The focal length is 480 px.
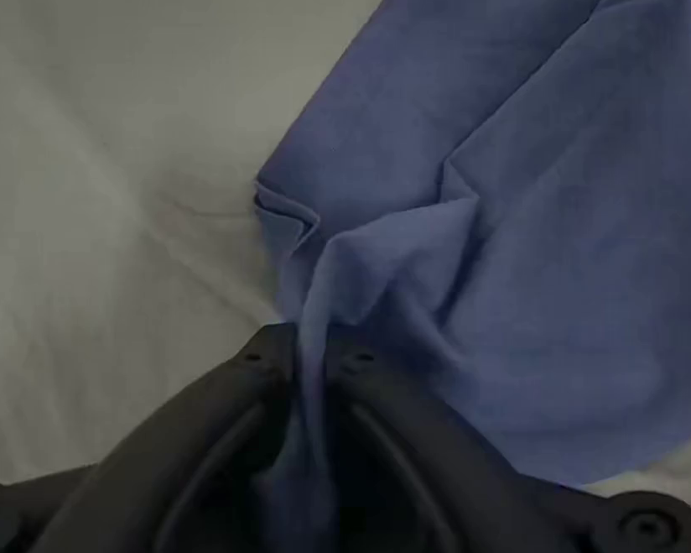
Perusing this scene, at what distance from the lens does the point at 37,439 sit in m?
0.110

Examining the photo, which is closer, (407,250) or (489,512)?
(489,512)

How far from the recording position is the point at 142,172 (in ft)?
0.468

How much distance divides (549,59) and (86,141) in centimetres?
19.4

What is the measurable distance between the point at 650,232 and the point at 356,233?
11.9 centimetres

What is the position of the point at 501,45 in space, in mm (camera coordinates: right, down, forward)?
(75, -102, 194)

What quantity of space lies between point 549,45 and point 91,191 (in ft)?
0.688

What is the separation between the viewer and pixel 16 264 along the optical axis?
4.87 inches

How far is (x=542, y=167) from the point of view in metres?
0.165

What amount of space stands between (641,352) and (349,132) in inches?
5.21

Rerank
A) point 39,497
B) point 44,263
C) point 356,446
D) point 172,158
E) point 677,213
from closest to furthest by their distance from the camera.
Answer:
1. point 39,497
2. point 356,446
3. point 44,263
4. point 172,158
5. point 677,213

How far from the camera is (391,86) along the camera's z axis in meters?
0.175

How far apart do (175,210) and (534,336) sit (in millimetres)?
120

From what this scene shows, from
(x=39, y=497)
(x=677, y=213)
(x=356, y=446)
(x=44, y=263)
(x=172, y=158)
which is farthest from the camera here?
(x=677, y=213)

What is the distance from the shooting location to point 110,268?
0.131 meters

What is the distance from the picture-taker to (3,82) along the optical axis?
0.141 m

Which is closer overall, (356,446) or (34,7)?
(356,446)

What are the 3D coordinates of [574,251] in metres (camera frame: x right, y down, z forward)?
(0.079, -0.005, 0.156)

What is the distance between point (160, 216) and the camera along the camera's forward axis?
0.139 meters

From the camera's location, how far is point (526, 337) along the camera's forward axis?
0.147 metres

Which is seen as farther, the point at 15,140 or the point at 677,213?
the point at 677,213

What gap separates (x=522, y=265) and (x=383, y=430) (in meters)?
0.092

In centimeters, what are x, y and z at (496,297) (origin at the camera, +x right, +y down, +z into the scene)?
(4.8, 0.8, 14.9)
